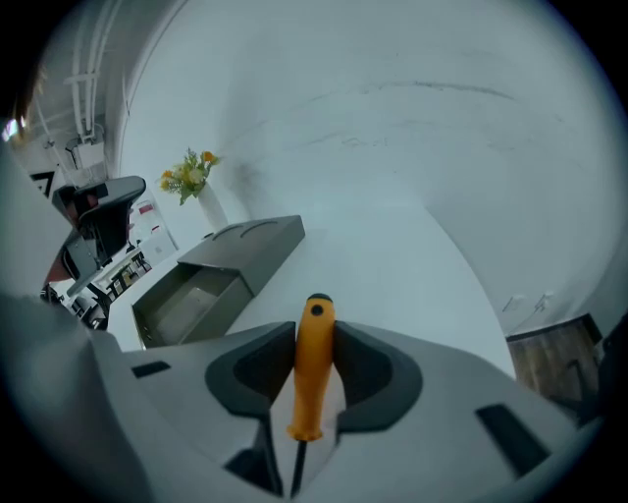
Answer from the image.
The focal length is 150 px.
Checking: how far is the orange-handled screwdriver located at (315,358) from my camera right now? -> 9.0cm, roughly.
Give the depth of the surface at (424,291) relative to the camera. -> 15.5cm, roughly.
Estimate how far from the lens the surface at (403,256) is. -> Roughly 21.3cm from the viewpoint.
